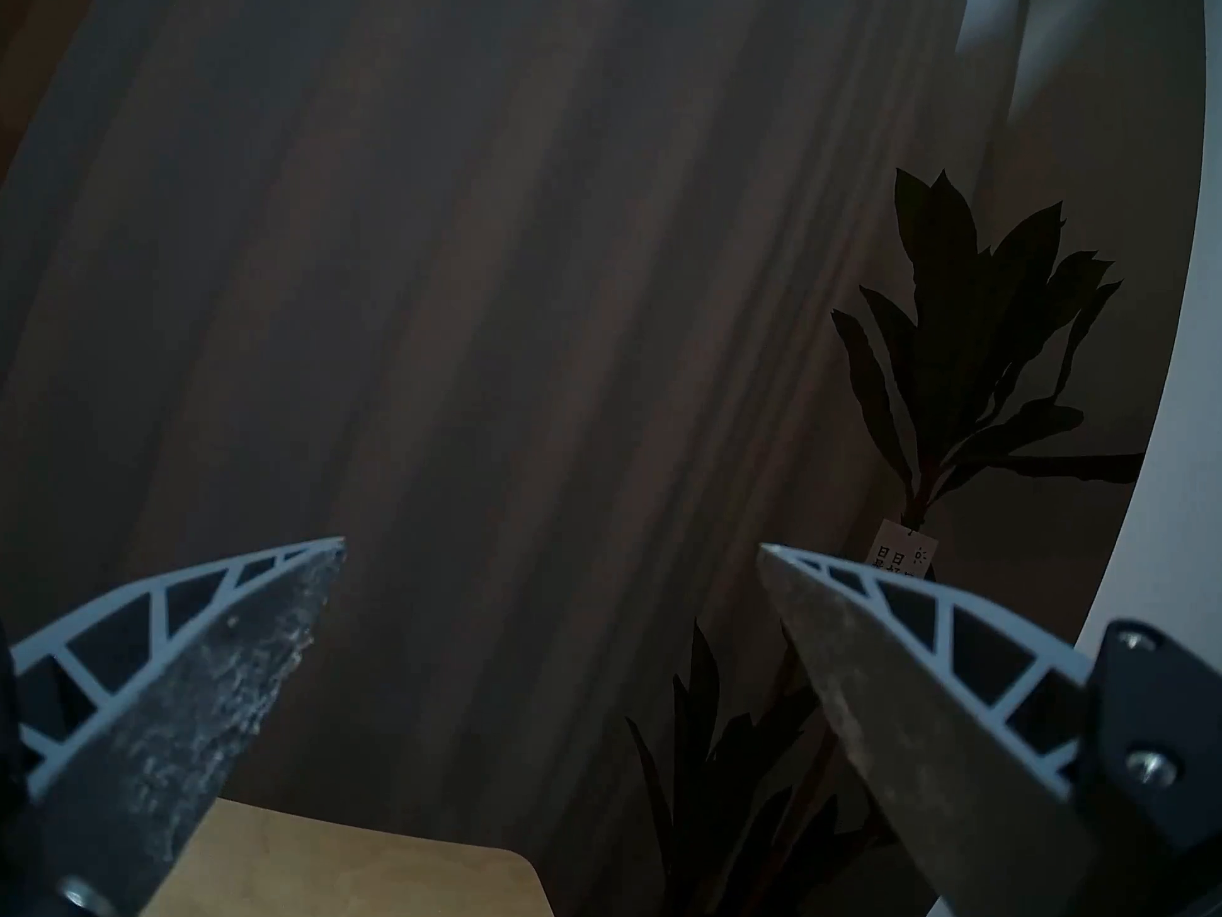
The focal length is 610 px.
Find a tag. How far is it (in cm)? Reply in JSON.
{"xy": [906, 552], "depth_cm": 77.4}
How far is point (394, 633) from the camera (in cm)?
83.5
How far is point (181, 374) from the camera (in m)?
0.749
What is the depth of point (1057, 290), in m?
0.744
